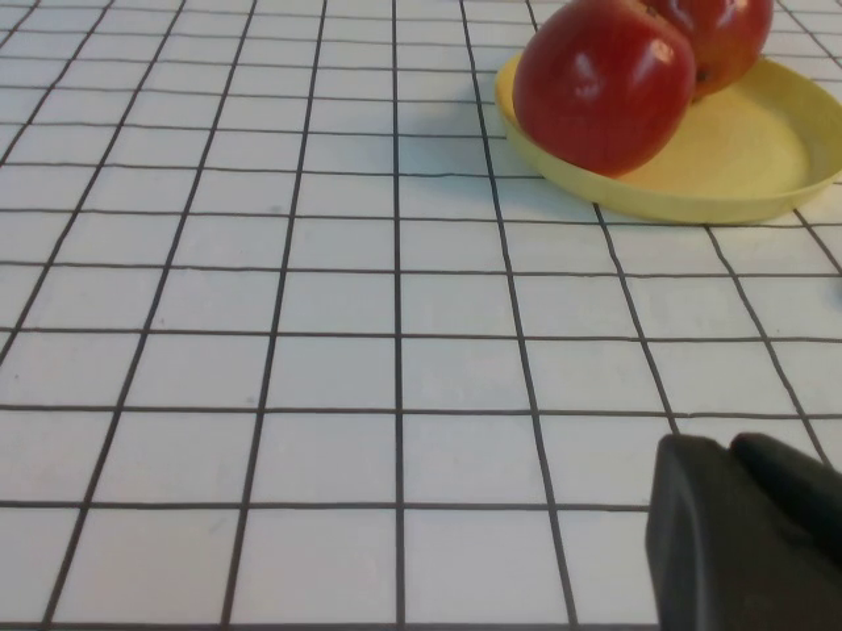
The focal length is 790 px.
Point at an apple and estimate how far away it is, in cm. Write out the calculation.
Location: (607, 71)
Opposite edges: (528, 44), (680, 120)
Size in the image = sqrt((680 - 528)^2 + (120 - 44)^2) = 170 px
Real size: about 7.6 cm
Distance = focal length * real size / size in the image = 790 * 7.6 / 170 = 35.3 cm
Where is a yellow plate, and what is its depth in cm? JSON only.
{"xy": [753, 150], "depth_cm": 41.2}
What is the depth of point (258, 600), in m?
0.231
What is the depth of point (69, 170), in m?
0.394
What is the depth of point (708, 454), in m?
0.102
